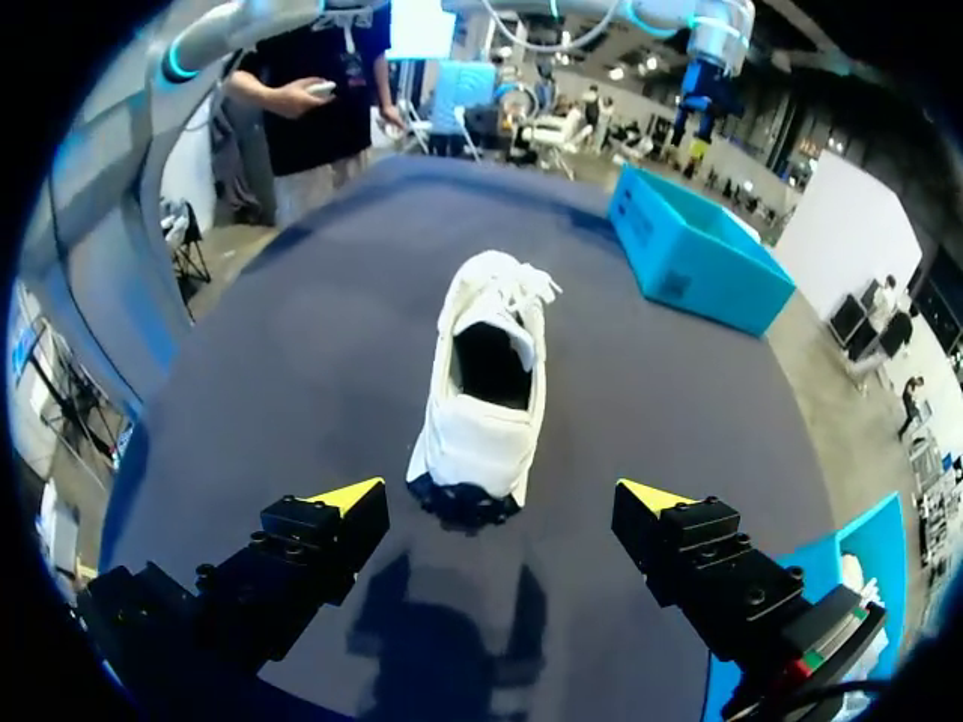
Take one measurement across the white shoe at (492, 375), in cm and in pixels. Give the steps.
Physical size ≈ 7.4 cm
Endpoints: (434, 363), (544, 386)
Size in the image = sqrt((544 - 434)^2 + (386 - 363)^2) = 112 px
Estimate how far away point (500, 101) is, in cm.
218.9
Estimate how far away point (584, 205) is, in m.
0.693
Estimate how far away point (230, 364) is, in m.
0.257
